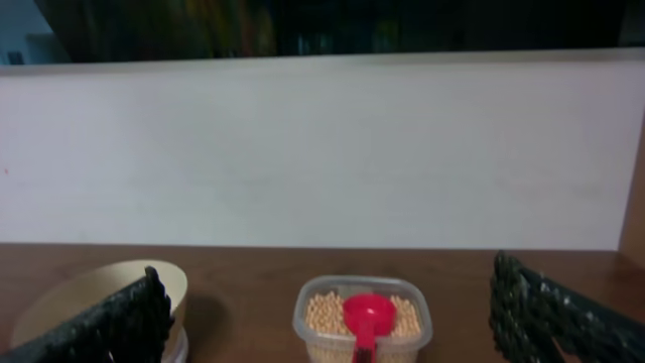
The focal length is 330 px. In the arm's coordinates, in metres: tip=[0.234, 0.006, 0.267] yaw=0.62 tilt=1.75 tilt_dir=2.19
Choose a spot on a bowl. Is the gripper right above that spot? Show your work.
Bowl: pixel (84, 290)
Going straight down, the gripper lands: below the picture
Offset right in the picture: about -0.304 m
Offset up in the picture: about 0.276 m
Picture right, in the arm's axes = (cos(yaw), sin(yaw)) = (cos(0.62), sin(0.62)) = (0.814, 0.581)
Picture up, in the arm's axes = (-sin(yaw), cos(yaw)) = (-0.581, 0.814)
Move = offset right * picture right + offset up * picture up = -0.304 * (0.814, 0.581) + 0.276 * (-0.581, 0.814) = (-0.408, 0.048) m
Goal = tip + move = (0.234, 0.006) + (-0.408, 0.048) = (-0.174, 0.054) m
Distance to move = sqrt((-0.408)^2 + 0.048^2) = 0.411 m
Lined up (within 0.02 m)? 0.411 >= 0.02, so no
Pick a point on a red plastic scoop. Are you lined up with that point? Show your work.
Red plastic scoop: pixel (368, 309)
Going straight down, the gripper lands: below the picture
Offset right in the picture: about 0.057 m
Offset up in the picture: about 0.279 m
Picture right, in the arm's axes = (cos(yaw), sin(yaw)) = (cos(0.62), sin(0.62)) = (0.814, 0.581)
Picture up, in the arm's axes = (-sin(yaw), cos(yaw)) = (-0.581, 0.814)
Move = offset right * picture right + offset up * picture up = 0.057 * (0.814, 0.581) + 0.279 * (-0.581, 0.814) = (-0.116, 0.260) m
Goal = tip + move = (0.234, 0.006) + (-0.116, 0.260) = (0.118, 0.266) m
Distance to move = sqrt((-0.116)^2 + 0.260^2) = 0.285 m
Lined up (within 0.02 m)? 0.285 >= 0.02, so no
